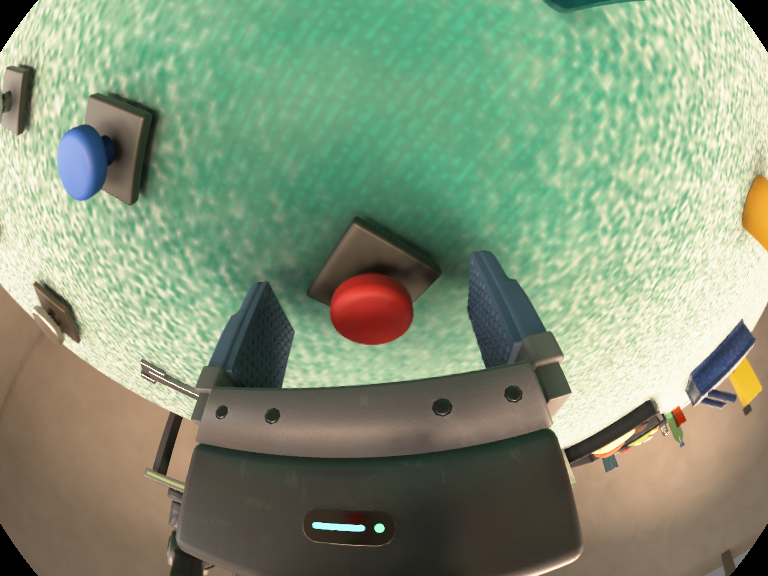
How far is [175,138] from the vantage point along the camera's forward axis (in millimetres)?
87

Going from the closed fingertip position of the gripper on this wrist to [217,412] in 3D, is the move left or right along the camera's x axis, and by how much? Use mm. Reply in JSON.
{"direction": "left", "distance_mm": 42}

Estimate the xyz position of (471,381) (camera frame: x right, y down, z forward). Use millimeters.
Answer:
(22, 23, 62)

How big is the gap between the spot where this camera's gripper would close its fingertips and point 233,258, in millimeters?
80

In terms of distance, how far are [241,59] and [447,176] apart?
0.339 feet

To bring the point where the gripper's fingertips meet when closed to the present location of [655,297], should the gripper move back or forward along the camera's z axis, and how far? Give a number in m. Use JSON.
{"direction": "forward", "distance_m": 0.037}

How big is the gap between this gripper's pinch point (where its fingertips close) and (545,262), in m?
0.10

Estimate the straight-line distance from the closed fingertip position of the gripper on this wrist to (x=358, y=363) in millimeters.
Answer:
86

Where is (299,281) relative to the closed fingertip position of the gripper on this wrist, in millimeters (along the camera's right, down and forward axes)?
(-41, -8, 15)

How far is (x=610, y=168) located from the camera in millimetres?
100

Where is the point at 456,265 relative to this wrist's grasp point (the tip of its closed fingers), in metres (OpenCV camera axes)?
(0.045, -0.016, 0.011)

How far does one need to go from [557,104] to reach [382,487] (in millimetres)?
150

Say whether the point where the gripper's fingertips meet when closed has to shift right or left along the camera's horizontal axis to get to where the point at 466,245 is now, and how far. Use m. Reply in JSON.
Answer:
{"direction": "right", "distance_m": 0.048}

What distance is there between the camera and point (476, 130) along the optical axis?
0.316ft

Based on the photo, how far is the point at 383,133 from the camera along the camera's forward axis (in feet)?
0.32

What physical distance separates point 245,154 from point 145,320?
0.18 meters

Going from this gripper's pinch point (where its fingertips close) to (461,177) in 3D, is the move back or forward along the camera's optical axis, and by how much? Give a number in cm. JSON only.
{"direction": "back", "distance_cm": 2.1}

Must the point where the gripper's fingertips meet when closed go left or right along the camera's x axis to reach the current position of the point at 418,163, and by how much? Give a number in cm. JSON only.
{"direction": "right", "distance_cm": 2.0}

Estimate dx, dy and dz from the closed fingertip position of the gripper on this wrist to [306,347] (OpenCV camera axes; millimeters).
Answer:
(-49, 38, 53)

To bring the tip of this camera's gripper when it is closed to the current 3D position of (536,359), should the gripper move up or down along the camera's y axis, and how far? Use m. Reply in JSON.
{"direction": "down", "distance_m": 0.016}
